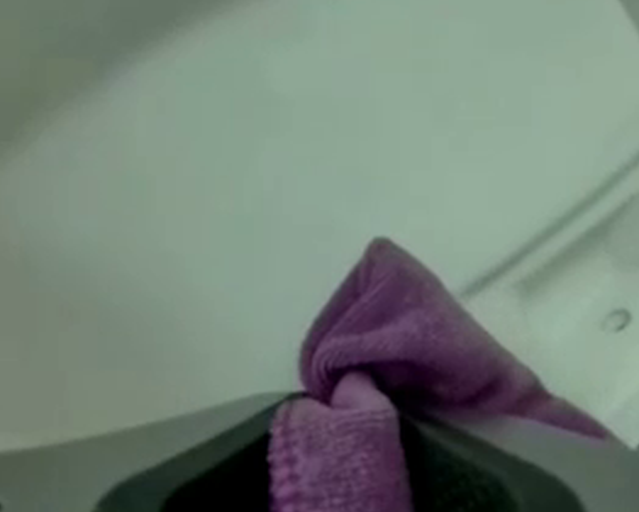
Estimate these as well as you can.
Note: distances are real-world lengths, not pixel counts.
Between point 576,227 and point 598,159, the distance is 3 centimeters.
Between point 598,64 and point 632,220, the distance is 7 centimeters.
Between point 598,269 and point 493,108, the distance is 10 centimeters.
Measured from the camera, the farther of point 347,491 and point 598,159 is point 598,159.
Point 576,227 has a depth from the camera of 13 centimeters.
